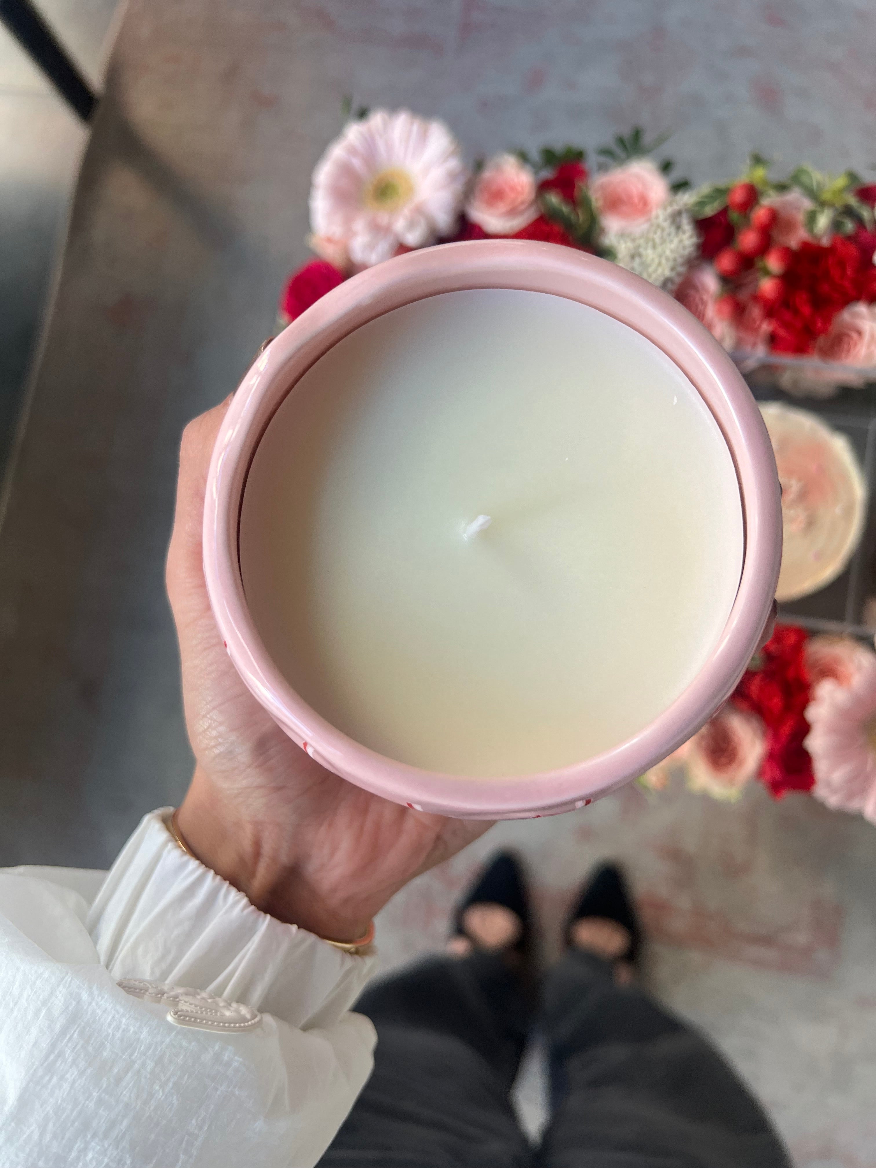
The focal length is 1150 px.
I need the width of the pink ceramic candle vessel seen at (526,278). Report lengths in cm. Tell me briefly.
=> My estimate is 9.6 cm.
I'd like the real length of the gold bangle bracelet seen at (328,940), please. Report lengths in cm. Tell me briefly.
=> I make the gold bangle bracelet seen at (328,940) about 6.2 cm.
